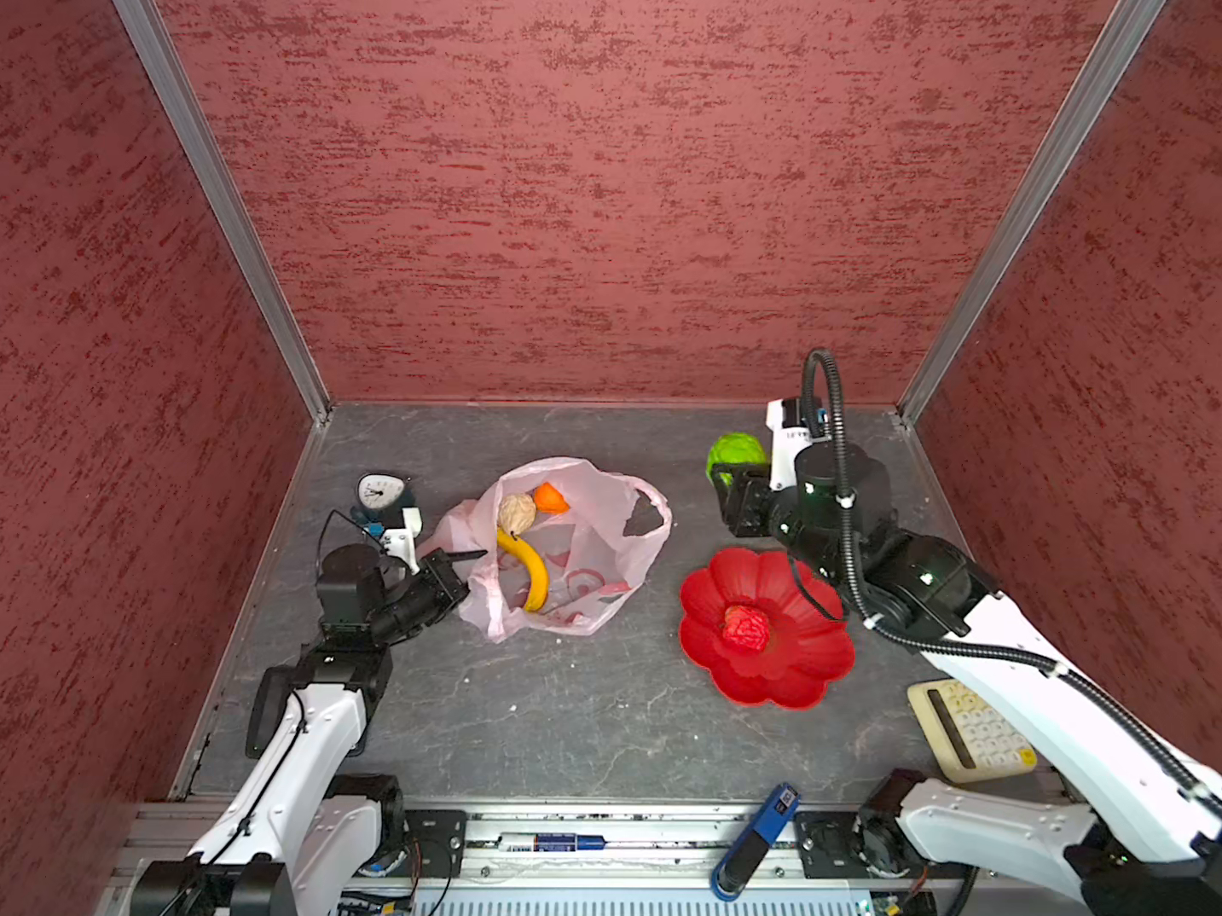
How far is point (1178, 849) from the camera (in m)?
0.390
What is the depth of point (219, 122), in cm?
85.9
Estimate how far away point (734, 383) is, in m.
1.230
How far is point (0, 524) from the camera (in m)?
0.589
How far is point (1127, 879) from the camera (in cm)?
41.6
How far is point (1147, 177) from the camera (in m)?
0.754
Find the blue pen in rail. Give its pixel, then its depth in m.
(523, 842), 0.747 m
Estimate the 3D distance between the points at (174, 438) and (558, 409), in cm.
64.7
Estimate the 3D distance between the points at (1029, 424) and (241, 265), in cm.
126.2
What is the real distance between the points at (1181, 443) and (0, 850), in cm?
130.7
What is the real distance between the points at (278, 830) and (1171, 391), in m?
1.005
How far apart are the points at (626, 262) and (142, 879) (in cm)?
92.6
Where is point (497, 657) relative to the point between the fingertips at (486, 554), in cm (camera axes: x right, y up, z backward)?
0.1, -16.4, -9.4
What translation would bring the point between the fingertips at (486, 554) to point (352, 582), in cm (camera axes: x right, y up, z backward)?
-10.1, 0.1, 19.9
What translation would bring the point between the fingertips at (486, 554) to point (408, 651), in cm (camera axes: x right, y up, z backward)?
-13.1, -15.5, -9.3
